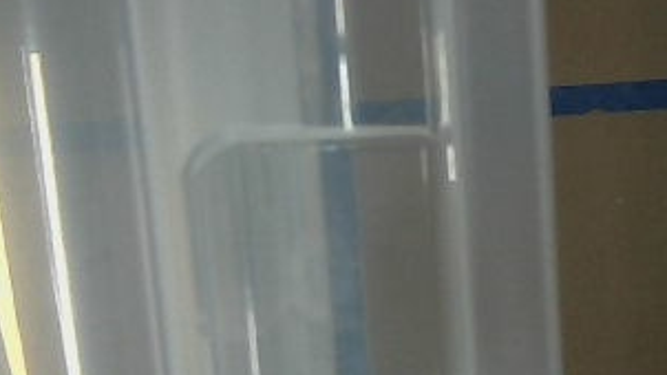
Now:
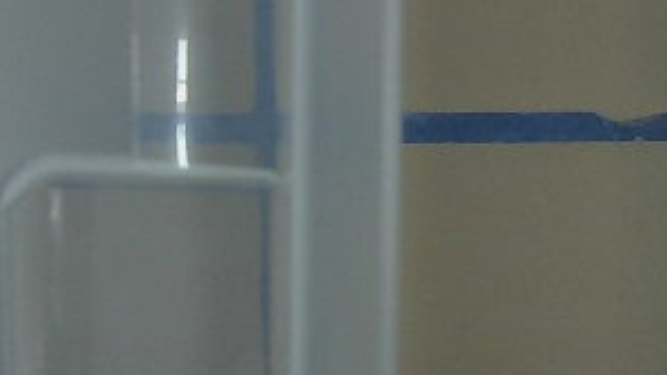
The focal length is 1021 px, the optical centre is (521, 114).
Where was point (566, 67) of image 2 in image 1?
out of view
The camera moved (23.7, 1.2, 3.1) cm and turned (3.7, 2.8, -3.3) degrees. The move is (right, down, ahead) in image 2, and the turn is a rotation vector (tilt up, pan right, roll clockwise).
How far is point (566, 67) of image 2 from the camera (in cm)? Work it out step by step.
Same point in image 1: out of view, so can't triangulate
Depth: about 32.7 cm
